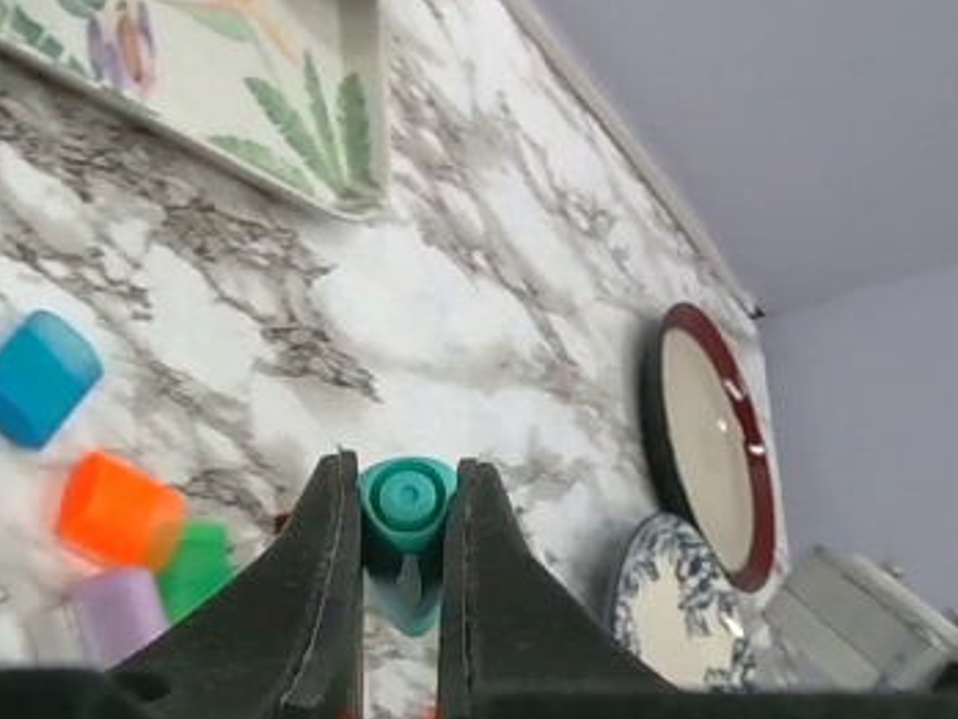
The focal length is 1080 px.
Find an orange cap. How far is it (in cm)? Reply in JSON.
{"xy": [116, 513], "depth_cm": 29.8}
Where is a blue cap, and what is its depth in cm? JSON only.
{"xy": [45, 370], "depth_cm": 29.0}
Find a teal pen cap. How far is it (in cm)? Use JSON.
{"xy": [406, 494], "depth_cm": 12.9}
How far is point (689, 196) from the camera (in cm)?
90.8
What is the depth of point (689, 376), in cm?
76.5
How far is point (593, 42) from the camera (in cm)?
76.4
